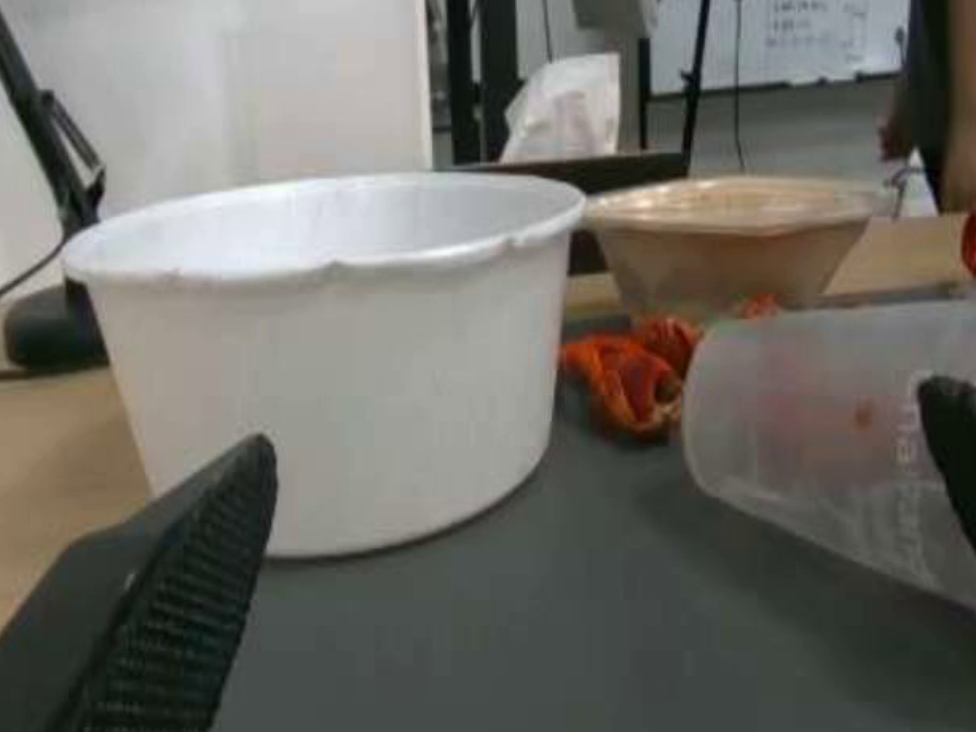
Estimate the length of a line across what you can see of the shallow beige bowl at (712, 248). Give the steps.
Actual span ≈ 15.3 cm
Opposite edges: (606, 257), (859, 236)
Span in pixels = √((859 − 606)² + (257 − 236)²) = 254 px
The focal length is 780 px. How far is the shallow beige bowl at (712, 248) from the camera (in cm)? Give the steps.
Distance = focal length × actual span / span in pixels = 780 × 15.3 / 254 = 47.0 cm
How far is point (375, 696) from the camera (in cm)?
23.6
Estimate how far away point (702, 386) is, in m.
0.30
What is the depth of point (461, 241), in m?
0.45
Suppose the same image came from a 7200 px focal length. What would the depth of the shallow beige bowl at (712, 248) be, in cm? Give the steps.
Distance = focal length × actual span / span in pixels = 7200 × 15.3 / 254 = 433.7 cm
